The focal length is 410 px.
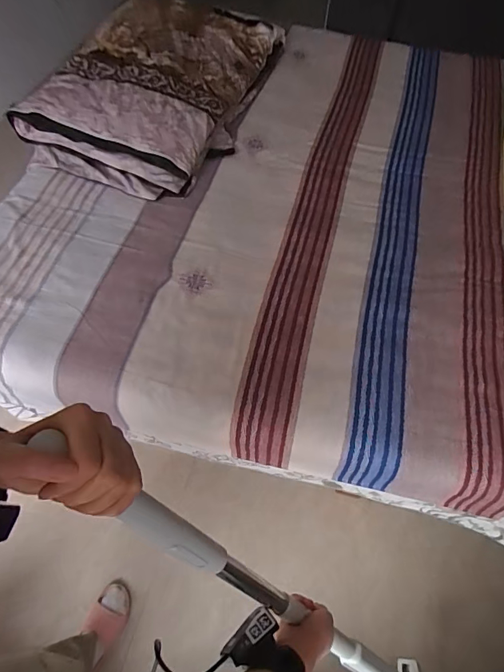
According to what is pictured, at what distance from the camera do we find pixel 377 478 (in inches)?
34.01

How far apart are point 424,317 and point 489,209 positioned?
47.7cm

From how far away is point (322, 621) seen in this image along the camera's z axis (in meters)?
0.52

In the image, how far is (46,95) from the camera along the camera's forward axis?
126.8 centimetres

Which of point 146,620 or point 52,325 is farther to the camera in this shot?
point 146,620

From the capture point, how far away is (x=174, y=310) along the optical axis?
99.3 centimetres

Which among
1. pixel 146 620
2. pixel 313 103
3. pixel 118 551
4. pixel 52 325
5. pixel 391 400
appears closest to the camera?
pixel 391 400

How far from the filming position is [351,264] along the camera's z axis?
3.534ft

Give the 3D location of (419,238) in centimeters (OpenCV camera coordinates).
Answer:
(47.1, -27.2, 113.7)

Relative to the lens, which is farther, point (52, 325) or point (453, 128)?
point (453, 128)

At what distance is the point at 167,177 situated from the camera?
1.21 m

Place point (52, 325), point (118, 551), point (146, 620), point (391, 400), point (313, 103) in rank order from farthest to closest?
point (313, 103) → point (118, 551) → point (146, 620) → point (52, 325) → point (391, 400)

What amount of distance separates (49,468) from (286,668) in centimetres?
36.6

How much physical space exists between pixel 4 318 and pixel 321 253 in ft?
2.54

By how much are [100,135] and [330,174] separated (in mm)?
667

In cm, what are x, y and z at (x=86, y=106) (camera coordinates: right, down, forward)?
(-46.4, -64.5, 124.1)

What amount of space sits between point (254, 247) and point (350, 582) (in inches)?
40.80

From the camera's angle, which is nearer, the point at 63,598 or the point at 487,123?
the point at 63,598

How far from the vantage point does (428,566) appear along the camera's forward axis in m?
1.21

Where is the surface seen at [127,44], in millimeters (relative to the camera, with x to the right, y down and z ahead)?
(-383, -906, 1372)

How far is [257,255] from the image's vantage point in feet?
3.61

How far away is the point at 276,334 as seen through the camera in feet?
3.16

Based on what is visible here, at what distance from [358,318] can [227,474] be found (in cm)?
71.2
